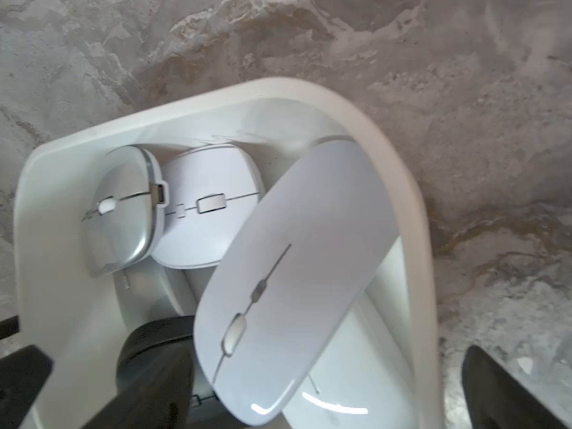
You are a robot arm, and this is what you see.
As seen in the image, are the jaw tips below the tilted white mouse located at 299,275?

Yes.

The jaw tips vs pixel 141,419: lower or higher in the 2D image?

Higher.

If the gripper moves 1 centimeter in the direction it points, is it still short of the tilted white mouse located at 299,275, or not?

Yes.

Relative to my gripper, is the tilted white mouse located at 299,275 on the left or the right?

left

